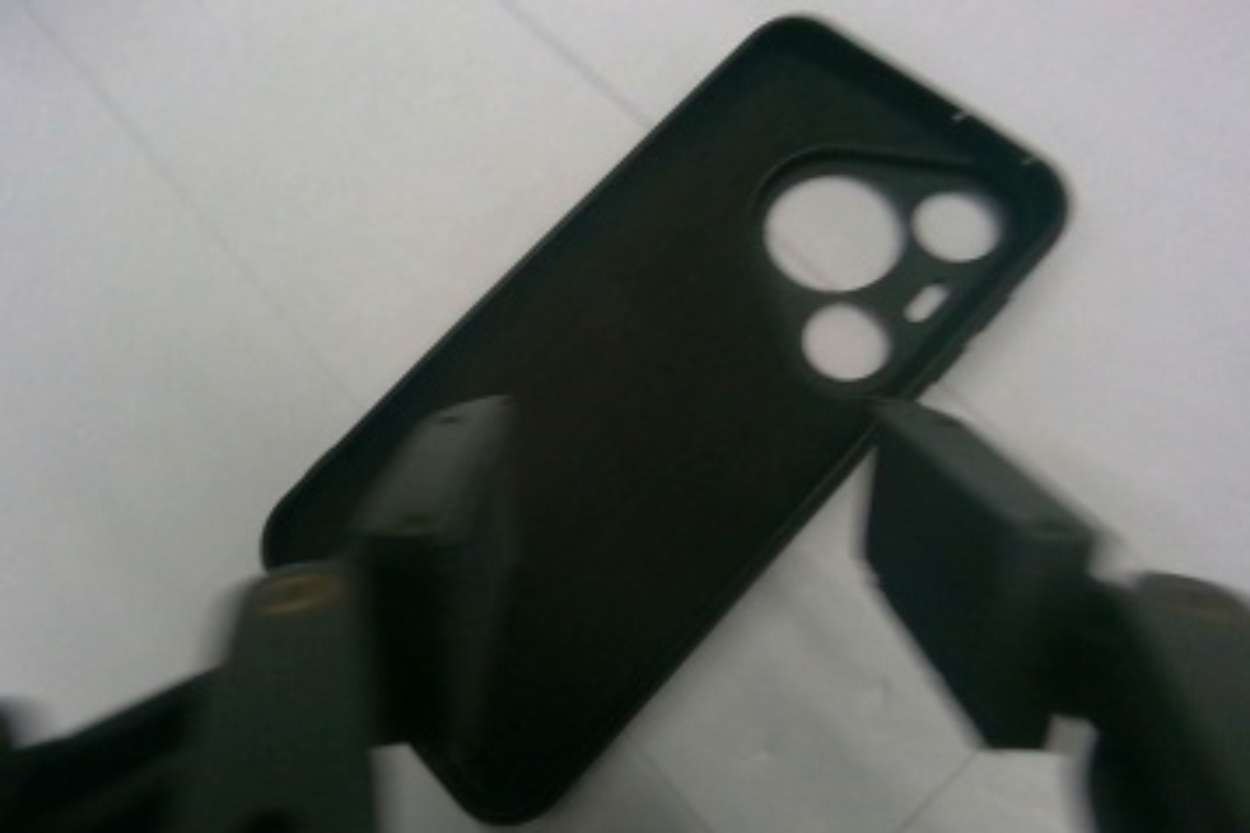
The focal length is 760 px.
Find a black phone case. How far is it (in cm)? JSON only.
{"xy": [688, 442], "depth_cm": 15.6}
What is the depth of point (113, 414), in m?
0.172
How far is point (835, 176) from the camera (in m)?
0.170
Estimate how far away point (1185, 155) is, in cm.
16.3
